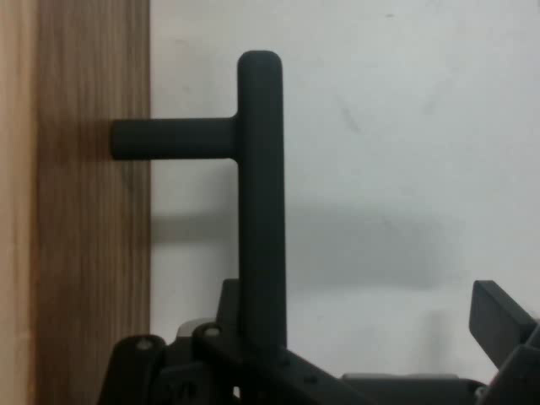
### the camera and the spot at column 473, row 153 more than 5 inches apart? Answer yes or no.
Yes

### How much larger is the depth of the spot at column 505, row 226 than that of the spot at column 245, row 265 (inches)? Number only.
3.9

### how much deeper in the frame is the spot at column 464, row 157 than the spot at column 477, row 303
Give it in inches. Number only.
2.2

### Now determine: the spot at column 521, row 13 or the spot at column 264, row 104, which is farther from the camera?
spot at column 521, row 13

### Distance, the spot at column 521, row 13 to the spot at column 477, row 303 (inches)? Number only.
5.7

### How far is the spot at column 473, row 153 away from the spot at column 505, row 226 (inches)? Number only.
1.4

